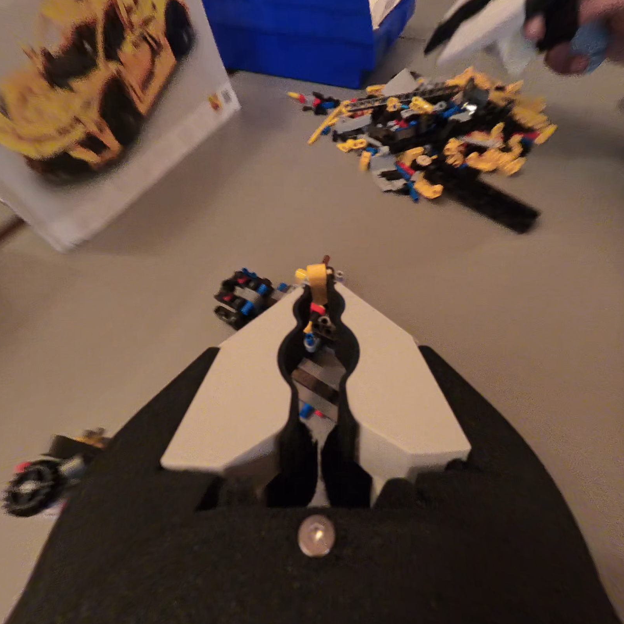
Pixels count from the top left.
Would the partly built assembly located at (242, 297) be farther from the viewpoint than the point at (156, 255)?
no
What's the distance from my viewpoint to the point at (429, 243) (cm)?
roughly 26 cm
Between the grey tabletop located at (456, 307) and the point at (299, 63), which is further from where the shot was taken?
the point at (299, 63)
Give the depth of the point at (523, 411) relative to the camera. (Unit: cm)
roughly 18 cm
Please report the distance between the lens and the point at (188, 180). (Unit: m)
roughly 0.33 m
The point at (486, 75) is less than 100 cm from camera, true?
yes
